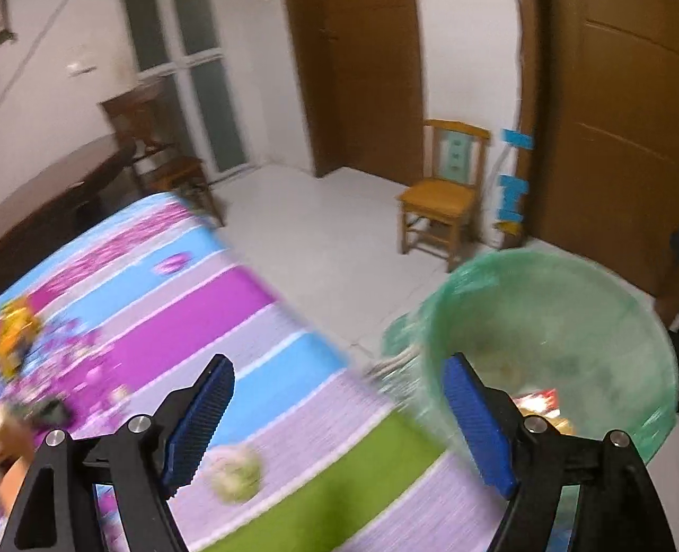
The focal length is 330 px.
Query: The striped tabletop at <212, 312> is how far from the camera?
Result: 27.2 centimeters
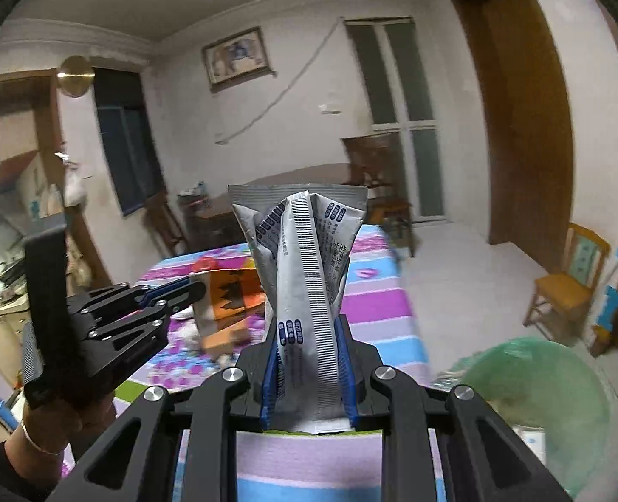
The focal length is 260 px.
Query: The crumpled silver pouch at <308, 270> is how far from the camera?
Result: 11.3 centimeters
